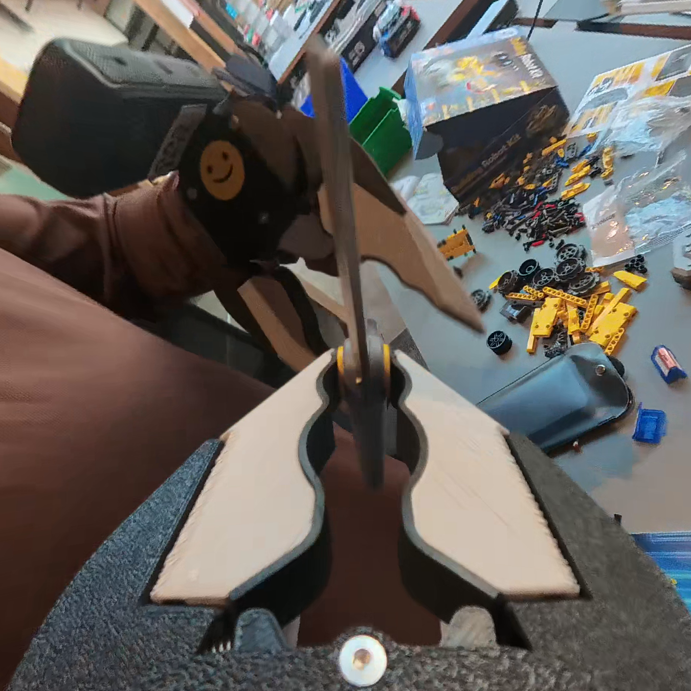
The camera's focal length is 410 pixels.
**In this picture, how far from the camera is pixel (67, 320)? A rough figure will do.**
It's about 32 cm away.

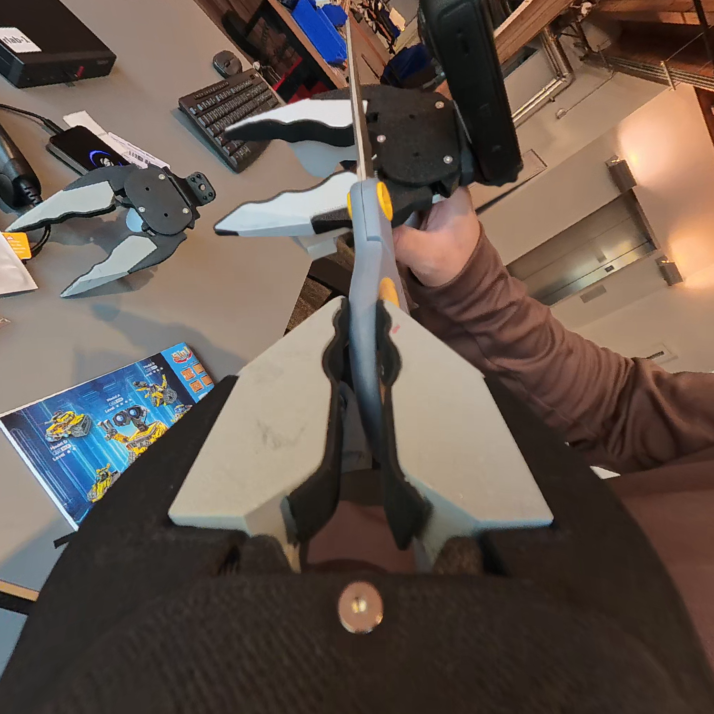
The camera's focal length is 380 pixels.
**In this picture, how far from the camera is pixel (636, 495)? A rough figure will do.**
It's about 28 cm away.

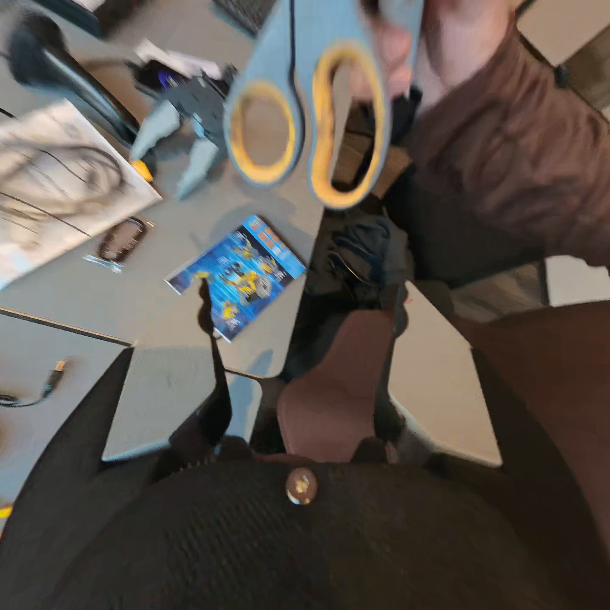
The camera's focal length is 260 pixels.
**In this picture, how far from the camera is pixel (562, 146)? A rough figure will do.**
It's about 20 cm away.

